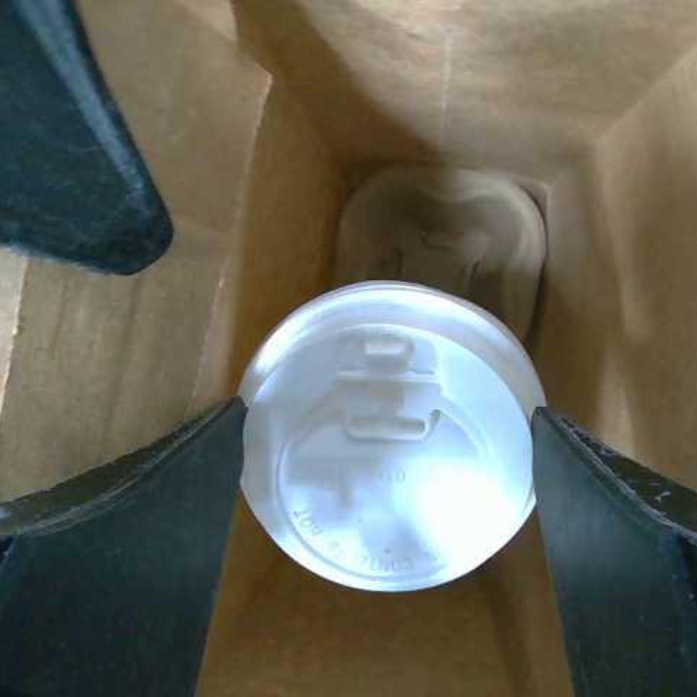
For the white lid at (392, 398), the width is 72 millimetres.
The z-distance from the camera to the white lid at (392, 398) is 143 millimetres.
